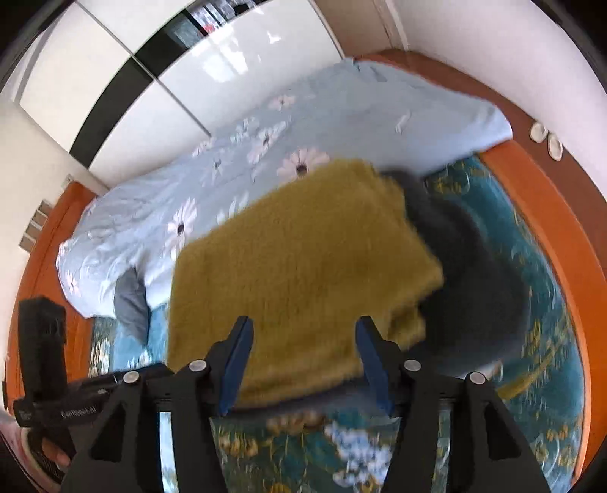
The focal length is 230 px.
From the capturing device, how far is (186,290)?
22.5 centimetres

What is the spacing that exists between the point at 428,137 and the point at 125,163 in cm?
180.1

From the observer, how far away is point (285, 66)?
103.3 centimetres

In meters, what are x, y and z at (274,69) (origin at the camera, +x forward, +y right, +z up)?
(1.049, -0.172, 1.111)

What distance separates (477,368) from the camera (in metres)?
0.118

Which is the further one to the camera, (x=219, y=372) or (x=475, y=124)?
(x=475, y=124)

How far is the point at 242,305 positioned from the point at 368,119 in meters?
0.505

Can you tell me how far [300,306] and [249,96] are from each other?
4.835 feet

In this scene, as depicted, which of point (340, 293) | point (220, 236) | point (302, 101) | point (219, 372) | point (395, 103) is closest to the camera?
point (219, 372)

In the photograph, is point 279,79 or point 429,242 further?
point 279,79

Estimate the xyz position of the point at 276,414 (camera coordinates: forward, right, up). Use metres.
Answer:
(0.182, -0.026, -0.148)

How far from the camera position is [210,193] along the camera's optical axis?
0.659 meters

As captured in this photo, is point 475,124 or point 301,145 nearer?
point 475,124

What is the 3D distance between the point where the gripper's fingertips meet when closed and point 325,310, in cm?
3.2

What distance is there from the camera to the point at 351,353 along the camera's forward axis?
14.6 centimetres

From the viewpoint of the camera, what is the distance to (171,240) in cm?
66.6

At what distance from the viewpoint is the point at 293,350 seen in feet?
0.511

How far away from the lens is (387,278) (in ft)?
0.479

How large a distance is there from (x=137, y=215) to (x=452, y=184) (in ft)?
3.759

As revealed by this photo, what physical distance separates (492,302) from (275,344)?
6.37 inches

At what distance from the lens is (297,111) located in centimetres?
66.6

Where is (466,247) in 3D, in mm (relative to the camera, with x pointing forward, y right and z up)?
(153, 128, 7)

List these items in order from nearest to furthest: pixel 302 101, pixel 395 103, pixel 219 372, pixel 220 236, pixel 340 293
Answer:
pixel 219 372, pixel 340 293, pixel 220 236, pixel 395 103, pixel 302 101

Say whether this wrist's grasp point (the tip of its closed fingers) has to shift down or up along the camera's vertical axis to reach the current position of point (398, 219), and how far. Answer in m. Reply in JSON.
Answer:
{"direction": "up", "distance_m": 0.064}

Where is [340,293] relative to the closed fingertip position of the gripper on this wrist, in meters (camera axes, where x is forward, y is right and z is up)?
(0.029, 0.024, 0.011)

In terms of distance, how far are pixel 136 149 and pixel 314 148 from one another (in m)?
1.429

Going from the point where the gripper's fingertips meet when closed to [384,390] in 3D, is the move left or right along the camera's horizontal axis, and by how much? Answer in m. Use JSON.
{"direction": "right", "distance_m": 0.028}
